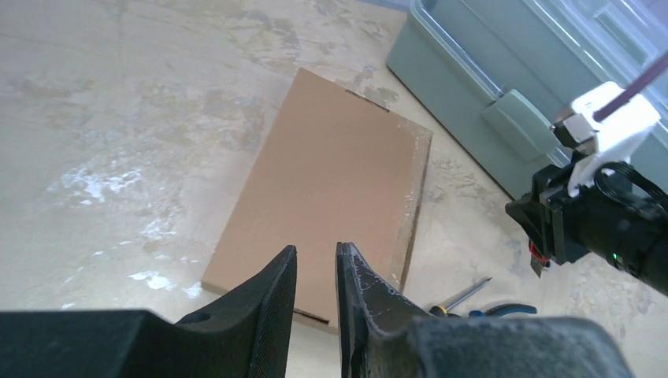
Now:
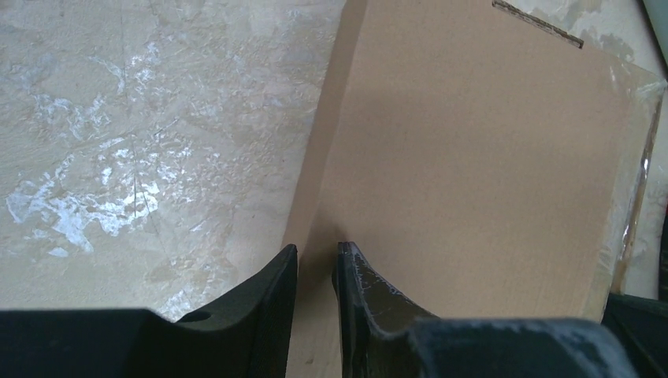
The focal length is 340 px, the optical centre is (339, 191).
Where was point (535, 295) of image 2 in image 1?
[340, 185]
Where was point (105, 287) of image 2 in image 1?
[111, 219]
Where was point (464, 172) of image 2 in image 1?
[289, 131]
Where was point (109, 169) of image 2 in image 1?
[115, 161]
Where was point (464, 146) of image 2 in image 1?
[288, 121]
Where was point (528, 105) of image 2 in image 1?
[316, 104]
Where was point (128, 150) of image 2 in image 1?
[125, 152]
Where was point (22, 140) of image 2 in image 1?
[72, 149]
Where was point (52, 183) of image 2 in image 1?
[85, 168]
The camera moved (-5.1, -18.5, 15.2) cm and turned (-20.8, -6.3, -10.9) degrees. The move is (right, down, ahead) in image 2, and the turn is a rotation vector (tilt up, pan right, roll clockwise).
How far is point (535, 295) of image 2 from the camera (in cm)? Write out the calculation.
In image 1: (340, 185)
Lens distortion: small
Without the rotation = (340, 185) rotated by (20.8, 6.3, 10.9) degrees = (393, 59)
Shift in y = 59 - 295 = -236 px
Pixels from centre = 59 - 191 = -132 px
Depth = (focal length × move down - pixels from centre × move ahead) / shift = (340 × (-18.5) - (-132) × 15.2) / (-236) = (-6290 - (-2006.4)) / (-236) = -4283.6 / (-236) = 18.2 cm
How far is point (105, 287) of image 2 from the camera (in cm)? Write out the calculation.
In image 1: (111, 219)
Lens distortion: small
Without the rotation = (111, 219) rotated by (20.8, 6.3, 10.9) degrees = (161, 55)
Shift in y = 55 - 287 = -232 px
Pixels from centre = 55 - 191 = -136 px
Depth = (focal length × move down - pixels from centre × move ahead) / shift = (340 × (-18.5) - (-136) × 15.2) / (-232) = (-6290 - (-2067.2)) / (-232) = -4222.8 / (-232) = 18.2 cm
